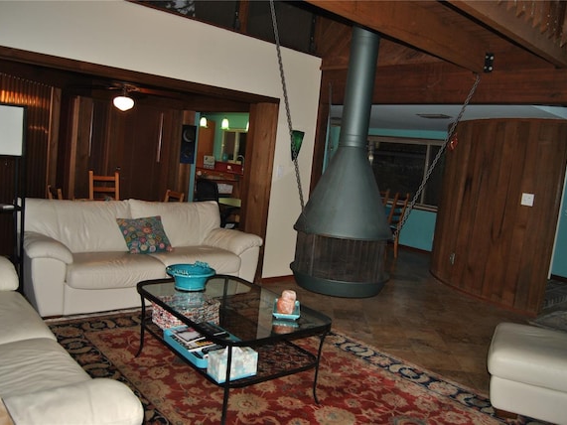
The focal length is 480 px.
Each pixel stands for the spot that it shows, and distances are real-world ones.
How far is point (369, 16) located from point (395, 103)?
212cm

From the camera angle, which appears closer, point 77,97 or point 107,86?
point 107,86

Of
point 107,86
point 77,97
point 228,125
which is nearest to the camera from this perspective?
point 107,86

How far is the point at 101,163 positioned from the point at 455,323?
5.63 m

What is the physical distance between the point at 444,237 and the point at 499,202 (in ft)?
3.03

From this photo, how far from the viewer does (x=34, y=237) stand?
3562mm

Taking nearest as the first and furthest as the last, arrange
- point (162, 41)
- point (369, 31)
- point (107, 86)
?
1. point (369, 31)
2. point (162, 41)
3. point (107, 86)

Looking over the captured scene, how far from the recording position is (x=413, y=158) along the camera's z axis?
829cm

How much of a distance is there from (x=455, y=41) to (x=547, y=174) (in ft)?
6.37

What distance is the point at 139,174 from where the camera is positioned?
7.93 metres

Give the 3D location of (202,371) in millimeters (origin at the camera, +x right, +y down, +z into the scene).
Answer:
(-413, 809, 2427)

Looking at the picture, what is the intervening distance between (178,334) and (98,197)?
513cm

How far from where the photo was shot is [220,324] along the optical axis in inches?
105

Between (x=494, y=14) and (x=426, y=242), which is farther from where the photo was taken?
(x=426, y=242)

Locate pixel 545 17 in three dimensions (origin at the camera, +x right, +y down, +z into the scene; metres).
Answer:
(1.67, -1.24, 3.04)

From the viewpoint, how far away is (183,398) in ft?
8.44

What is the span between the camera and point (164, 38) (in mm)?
4050

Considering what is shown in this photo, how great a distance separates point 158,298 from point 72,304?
3.47ft

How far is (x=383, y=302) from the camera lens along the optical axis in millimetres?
4864

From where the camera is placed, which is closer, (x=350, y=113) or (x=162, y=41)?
(x=350, y=113)

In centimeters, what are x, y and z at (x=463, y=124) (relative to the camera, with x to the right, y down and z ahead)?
(212, -103, 564)

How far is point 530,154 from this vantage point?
4827mm

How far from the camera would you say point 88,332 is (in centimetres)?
331
